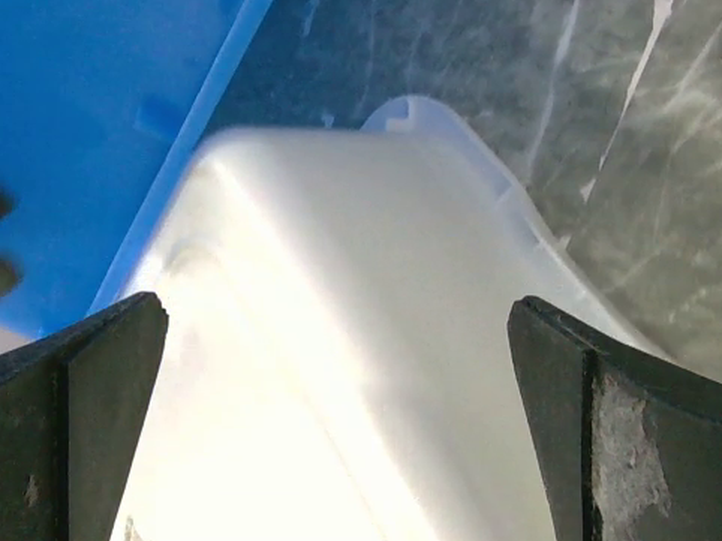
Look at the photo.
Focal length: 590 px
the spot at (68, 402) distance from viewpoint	0.10 meters.
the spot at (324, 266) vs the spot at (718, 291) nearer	The spot at (324, 266).
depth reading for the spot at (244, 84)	0.44 meters.
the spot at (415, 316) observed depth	0.20 meters.
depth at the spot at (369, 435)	0.18 meters.
